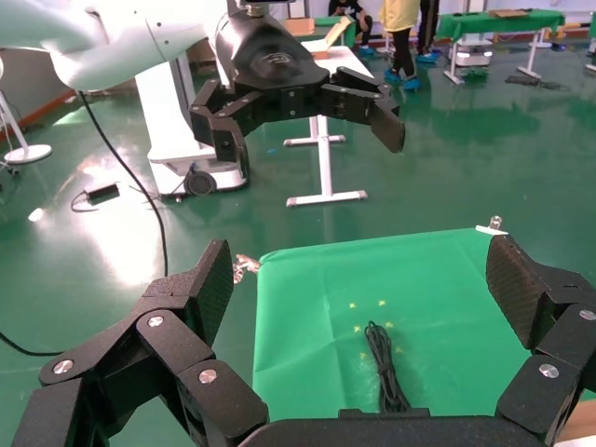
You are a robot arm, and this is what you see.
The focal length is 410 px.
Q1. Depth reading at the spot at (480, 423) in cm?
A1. about 6.5cm

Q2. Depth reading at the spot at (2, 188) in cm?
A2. about 245.0cm

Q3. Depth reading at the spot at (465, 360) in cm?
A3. about 69.2cm

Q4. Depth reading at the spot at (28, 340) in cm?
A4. about 143.3cm

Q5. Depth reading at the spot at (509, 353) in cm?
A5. about 70.0cm

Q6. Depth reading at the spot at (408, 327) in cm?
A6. about 78.2cm

